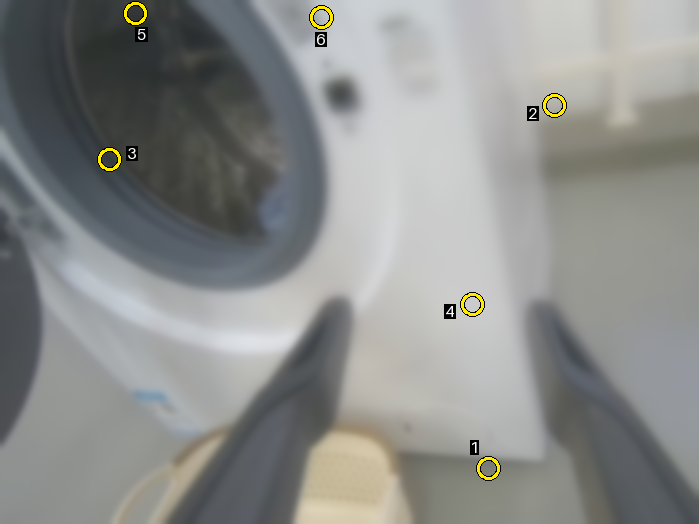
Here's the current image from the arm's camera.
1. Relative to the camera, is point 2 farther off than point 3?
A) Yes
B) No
A)
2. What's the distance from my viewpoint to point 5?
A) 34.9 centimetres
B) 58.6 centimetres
B)
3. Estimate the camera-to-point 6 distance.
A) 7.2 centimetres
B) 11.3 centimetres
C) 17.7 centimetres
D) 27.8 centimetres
D)
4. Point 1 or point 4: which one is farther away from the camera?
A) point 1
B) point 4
A)
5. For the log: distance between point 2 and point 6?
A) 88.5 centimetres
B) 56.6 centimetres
A)
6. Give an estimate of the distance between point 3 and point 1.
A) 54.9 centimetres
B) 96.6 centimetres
A)
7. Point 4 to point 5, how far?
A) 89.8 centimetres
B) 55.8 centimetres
B)
